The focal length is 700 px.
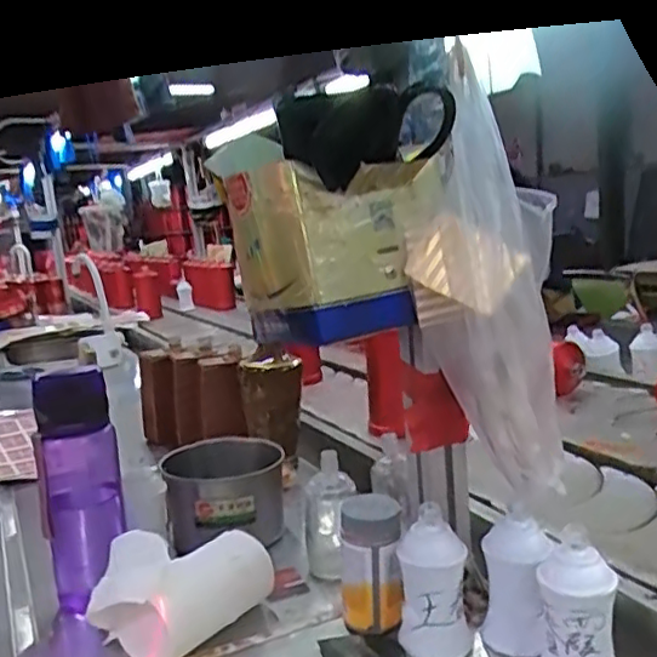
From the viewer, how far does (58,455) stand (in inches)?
26.04

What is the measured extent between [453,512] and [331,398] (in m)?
0.629

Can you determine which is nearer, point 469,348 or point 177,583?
point 469,348

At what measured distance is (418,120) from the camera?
58.7 centimetres

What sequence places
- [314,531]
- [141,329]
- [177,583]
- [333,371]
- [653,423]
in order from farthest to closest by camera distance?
1. [141,329]
2. [333,371]
3. [653,423]
4. [314,531]
5. [177,583]

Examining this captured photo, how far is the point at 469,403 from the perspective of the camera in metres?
0.562

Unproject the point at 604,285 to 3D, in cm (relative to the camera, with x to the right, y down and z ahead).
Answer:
(83.8, -13.1, 212.9)

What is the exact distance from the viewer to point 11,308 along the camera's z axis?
2.356 meters

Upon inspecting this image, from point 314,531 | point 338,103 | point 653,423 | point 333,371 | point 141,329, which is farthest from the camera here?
point 141,329

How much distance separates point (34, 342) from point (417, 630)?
1842 millimetres

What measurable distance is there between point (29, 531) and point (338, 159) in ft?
2.905

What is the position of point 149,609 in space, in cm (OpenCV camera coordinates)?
(-14.4, 22.5, 56.3)

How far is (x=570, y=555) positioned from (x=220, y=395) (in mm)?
670

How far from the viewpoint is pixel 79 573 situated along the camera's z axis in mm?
673

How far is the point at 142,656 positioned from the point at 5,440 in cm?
62.1

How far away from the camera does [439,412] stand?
0.615 meters

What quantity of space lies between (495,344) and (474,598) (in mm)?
253

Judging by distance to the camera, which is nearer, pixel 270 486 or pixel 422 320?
pixel 422 320

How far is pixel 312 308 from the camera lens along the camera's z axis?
1.658 ft

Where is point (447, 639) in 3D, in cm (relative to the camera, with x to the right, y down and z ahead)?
(9.5, 24.8, 55.9)

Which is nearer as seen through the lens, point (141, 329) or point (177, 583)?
point (177, 583)

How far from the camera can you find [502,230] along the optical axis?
1.717ft

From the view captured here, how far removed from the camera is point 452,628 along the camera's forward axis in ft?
1.835
